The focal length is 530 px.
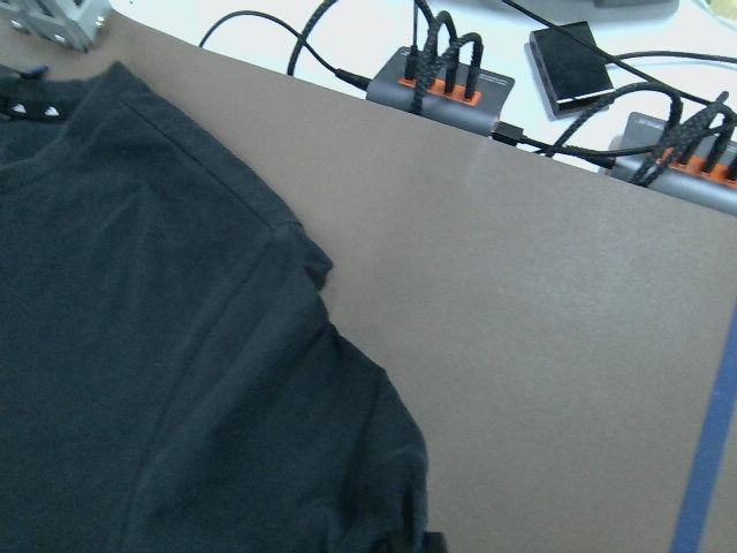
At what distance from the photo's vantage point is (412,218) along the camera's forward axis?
26.8 centimetres

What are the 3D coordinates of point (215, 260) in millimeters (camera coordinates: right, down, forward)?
(-77, -7, 266)

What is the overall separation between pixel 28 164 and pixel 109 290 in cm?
9.5

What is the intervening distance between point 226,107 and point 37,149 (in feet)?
0.357

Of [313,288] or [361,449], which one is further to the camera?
[313,288]

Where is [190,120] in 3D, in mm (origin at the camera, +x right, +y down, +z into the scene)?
(-98, -84, 291)

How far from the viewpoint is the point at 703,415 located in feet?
0.737

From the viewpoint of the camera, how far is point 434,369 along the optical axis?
24.2cm

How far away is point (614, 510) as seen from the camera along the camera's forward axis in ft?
0.709

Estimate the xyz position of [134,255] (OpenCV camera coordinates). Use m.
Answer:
(-0.121, -0.010, 0.273)

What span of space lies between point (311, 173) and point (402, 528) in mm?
179

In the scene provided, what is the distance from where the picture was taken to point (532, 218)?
26.1cm

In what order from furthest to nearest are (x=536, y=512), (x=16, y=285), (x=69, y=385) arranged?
(x=16, y=285)
(x=69, y=385)
(x=536, y=512)

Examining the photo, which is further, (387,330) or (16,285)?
(16,285)

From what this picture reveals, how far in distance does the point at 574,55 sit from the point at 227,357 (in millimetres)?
339

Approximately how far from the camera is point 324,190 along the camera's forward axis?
0.914 feet

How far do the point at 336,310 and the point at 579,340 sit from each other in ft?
0.368

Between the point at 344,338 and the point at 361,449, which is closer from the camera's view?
the point at 361,449

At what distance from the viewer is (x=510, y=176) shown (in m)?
0.270

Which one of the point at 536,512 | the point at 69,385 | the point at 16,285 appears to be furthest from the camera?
the point at 16,285

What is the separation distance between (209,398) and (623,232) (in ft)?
0.684

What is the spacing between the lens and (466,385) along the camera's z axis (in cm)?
23.8

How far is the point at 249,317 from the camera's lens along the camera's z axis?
0.253m
